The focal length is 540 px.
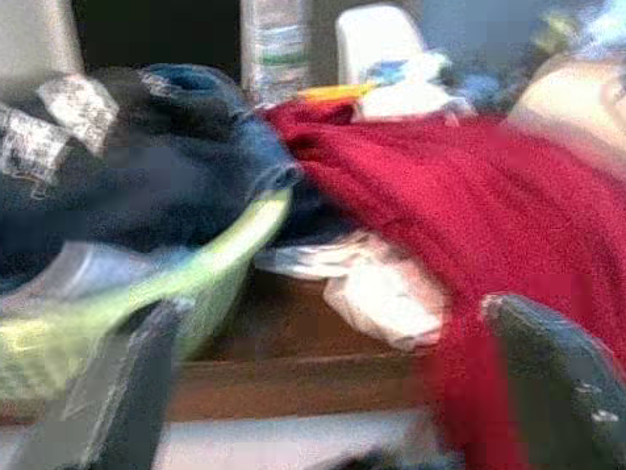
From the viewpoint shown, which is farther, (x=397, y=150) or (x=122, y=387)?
(x=397, y=150)

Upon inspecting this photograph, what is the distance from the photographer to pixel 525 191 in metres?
0.402

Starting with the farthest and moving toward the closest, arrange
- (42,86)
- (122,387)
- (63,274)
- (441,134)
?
(441,134) > (42,86) > (63,274) > (122,387)

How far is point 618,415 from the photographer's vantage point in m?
0.074

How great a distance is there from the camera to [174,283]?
253 mm

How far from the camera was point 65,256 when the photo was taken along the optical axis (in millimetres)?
247

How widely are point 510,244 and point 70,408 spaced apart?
1.123 feet

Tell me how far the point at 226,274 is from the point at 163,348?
7.46 inches

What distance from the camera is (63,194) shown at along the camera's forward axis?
0.255m

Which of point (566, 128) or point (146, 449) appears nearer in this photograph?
point (146, 449)

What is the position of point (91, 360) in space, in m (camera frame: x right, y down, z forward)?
(-0.034, 0.019, 0.081)

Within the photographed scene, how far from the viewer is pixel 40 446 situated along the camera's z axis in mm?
68

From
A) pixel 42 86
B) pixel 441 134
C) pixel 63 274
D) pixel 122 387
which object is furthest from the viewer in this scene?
pixel 441 134

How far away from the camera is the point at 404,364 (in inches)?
14.16

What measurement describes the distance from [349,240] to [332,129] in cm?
12.9

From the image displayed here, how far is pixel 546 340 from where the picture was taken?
0.089m

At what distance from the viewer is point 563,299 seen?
13.85 inches

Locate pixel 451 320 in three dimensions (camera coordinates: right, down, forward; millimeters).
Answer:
(93, 58, 364)

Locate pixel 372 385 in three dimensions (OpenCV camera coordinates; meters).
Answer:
(0.040, 0.102, 0.366)

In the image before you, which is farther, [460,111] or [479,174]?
[460,111]

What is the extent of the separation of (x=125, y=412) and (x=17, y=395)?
0.839ft

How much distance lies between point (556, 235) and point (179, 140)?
0.261m

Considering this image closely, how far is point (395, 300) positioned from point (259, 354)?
0.105 metres
